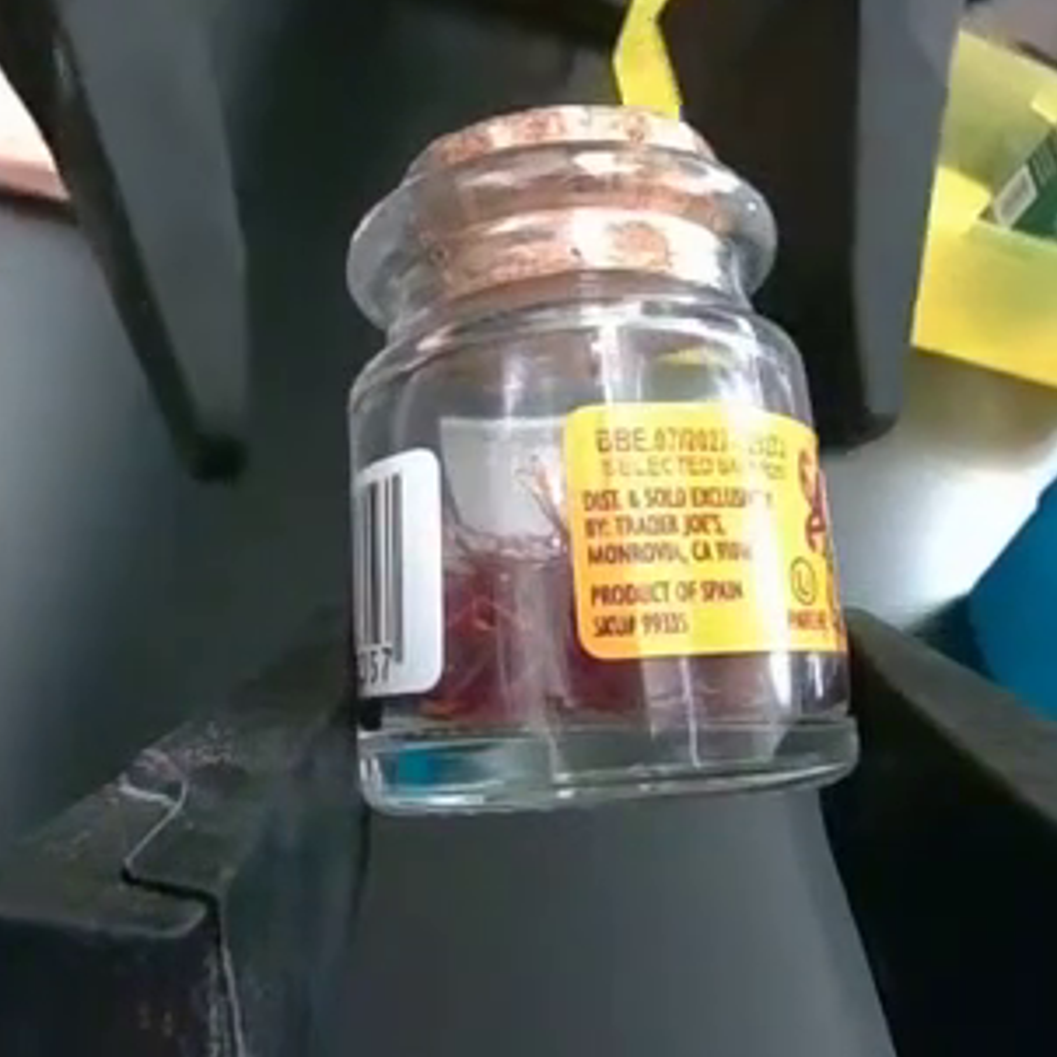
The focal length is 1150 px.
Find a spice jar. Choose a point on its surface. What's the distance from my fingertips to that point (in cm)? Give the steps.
Where the fingertips would meet: pixel (618, 675), depth ≈ 10.9 cm
Spice jar: pixel (600, 628), depth ≈ 8.0 cm
Forward = object depth - fingertip depth = 8.0 - 10.9 = -2.9 cm
Right of the fingertips ≈ -0.4 cm
Down from the fingertips ≈ -0.8 cm
Total distance = √(forward² + right² + down²) = √((-2.9)² + (-0.4)² + (-0.8)²) = 3.0 cm
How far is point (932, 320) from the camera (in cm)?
47.4
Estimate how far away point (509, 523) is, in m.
0.08
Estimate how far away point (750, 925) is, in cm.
27.7
